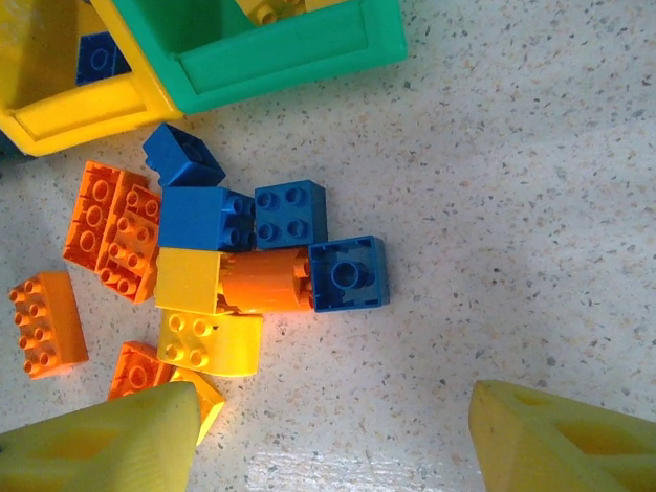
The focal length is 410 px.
Camera distance of the green bin at 274,52 in centimeters? No need to be exact.
19cm.
Who's farther from the camera here, pixel 573,114 or pixel 30,422?
Pixel 30,422.
Estimate the camera's range to the upturned blue lego at 349,273. Answer in centimeters. No need to be exact.
19cm.
Estimate how far from the lens pixel 329,280 is. Answer in centimeters. No need to be exact.
19cm.
nearer the camera? pixel 137,440 or pixel 252,256
Pixel 137,440.
In this picture, how far from the camera is pixel 94,323 in centimeters? No need to be exact.
27cm.
